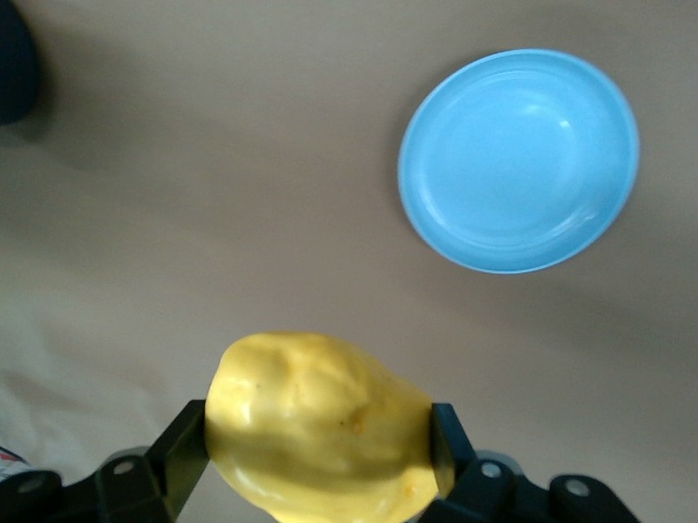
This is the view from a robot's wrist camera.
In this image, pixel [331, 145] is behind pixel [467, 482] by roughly 32.0 cm.
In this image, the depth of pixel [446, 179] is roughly 40.0 cm.
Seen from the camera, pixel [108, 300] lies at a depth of 58.0 cm.
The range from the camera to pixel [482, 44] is 35.7 cm.
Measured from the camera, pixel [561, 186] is 38.0 cm away.
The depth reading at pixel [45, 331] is 63.6 cm.
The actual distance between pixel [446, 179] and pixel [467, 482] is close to 33.1 cm.
